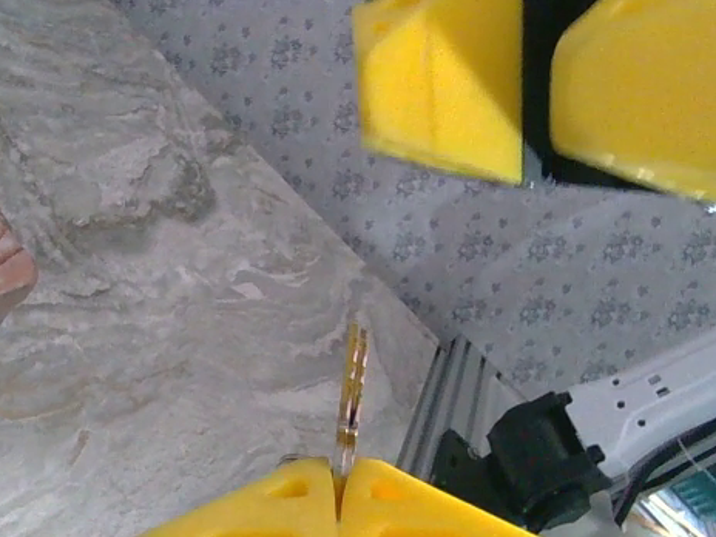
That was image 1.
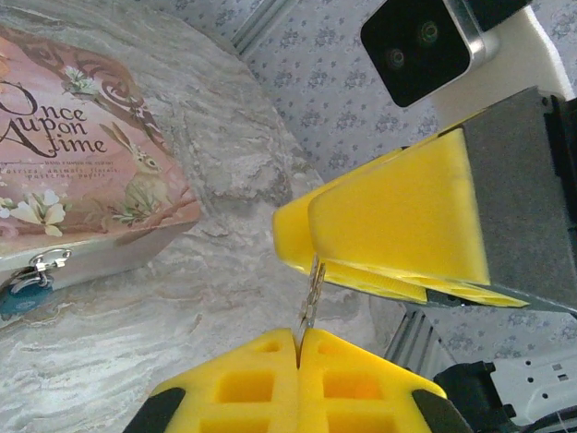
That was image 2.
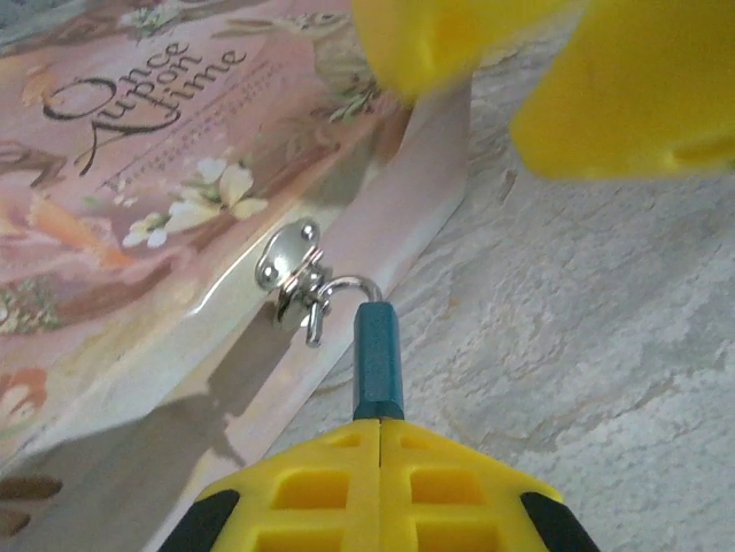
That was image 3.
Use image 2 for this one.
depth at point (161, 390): 6.4cm
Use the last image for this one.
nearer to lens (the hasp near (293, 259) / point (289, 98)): the hasp near (293, 259)
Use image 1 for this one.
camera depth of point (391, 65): 11.1cm
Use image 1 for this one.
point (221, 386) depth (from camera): 44.9cm
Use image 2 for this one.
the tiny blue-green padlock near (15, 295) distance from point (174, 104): 36.4cm
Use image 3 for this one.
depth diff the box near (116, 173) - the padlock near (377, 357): 3.3cm
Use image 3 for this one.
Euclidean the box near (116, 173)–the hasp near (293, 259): 5.9cm
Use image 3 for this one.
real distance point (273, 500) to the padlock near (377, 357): 3.9cm
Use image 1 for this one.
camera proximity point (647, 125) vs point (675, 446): point (647, 125)
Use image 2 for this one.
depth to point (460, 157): 7.7cm
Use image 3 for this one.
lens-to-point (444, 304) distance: 19.0cm
